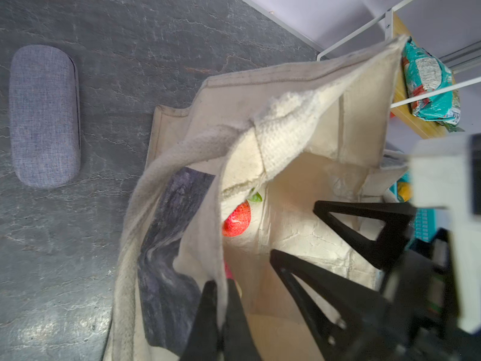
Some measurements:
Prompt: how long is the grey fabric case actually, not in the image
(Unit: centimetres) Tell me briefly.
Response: I'd put the grey fabric case at 15.9 centimetres.

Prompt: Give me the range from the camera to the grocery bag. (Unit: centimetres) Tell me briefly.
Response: Close to 8.6 centimetres.

